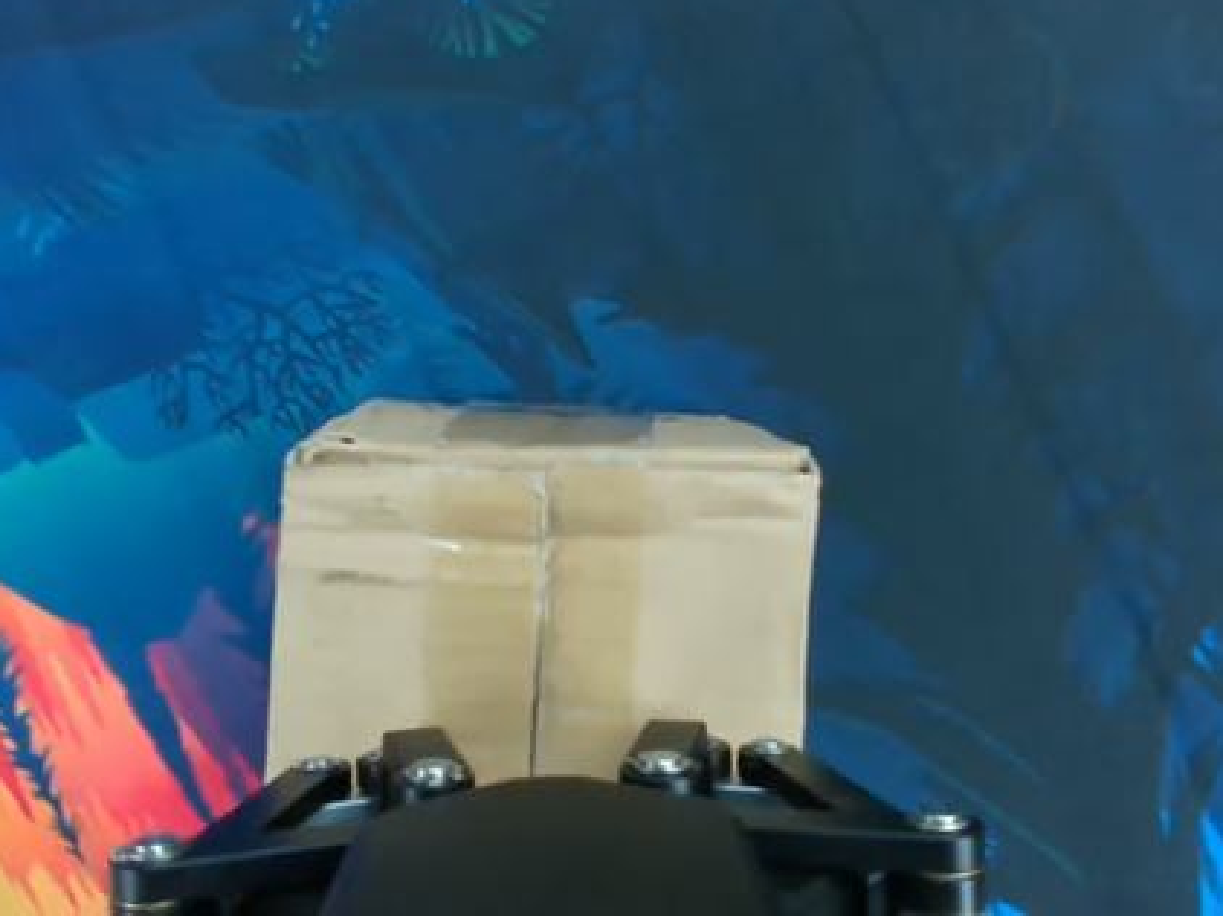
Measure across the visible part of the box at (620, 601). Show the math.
True span ≈ 9.4 cm
Endpoints: (280, 586), (807, 610)
Span in the image = √((807 − 280)² + (610 − 586)²) = 528 px
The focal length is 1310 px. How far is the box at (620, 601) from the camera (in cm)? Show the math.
Distance = focal length × true span / span in the image = 1310 × 9.4 / 528 = 23.3 cm
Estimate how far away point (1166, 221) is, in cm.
40.3
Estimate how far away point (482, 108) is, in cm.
40.2
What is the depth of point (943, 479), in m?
0.41
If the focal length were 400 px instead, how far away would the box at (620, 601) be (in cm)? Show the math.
Distance = focal length × true span / span in the image = 400 × 9.4 / 528 = 7.1 cm
